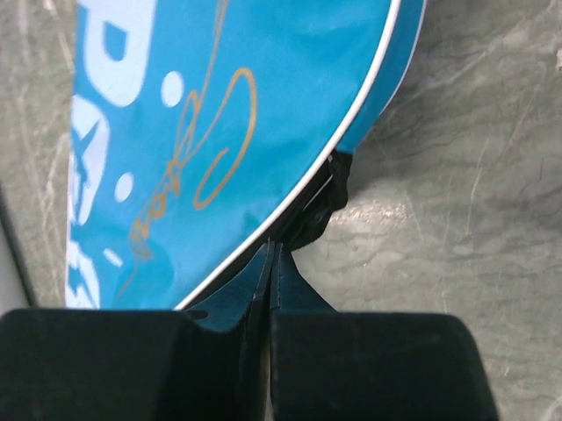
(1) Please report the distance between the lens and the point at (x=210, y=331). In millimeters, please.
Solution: 42 mm
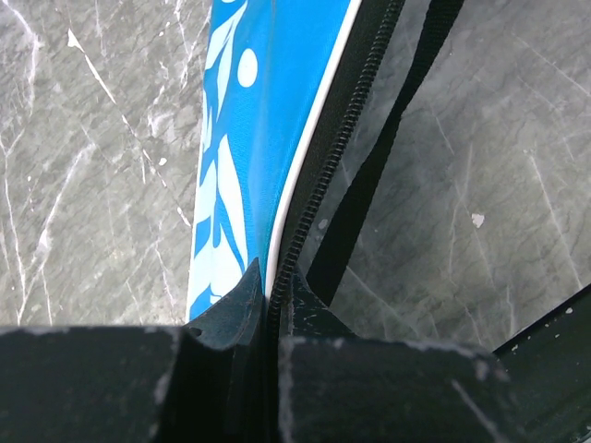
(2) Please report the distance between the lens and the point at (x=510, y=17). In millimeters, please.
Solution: 269 mm
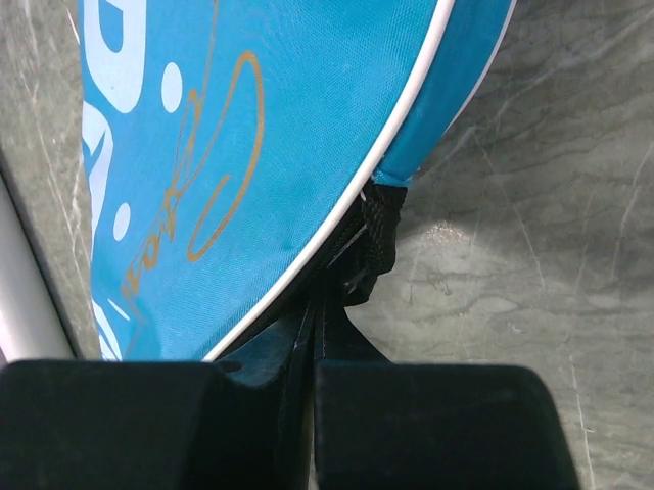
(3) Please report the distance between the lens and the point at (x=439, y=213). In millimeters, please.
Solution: 173 mm
